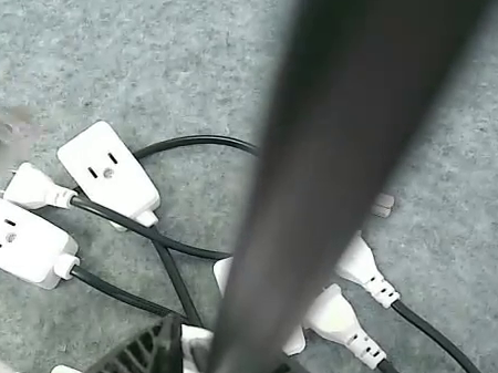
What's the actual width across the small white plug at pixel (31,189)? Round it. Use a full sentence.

Edge to edge, the small white plug at pixel (31,189) spans 2 centimeters.

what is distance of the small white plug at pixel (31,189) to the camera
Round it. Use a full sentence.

The picture puts the small white plug at pixel (31,189) at a depth of 25 centimeters.

